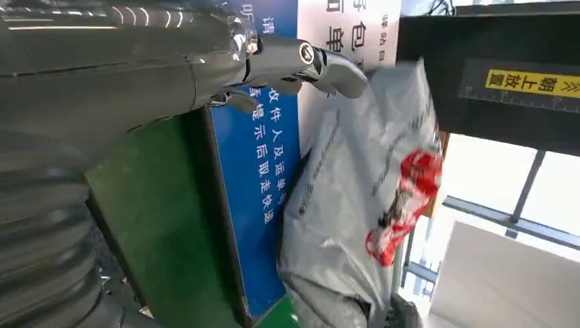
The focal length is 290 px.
1. Give the pixel coordinates of the parcel. Don't guess: give "skip" if it isn't shown.
(362, 205)
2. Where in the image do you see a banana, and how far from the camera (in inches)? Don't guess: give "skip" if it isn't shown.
skip
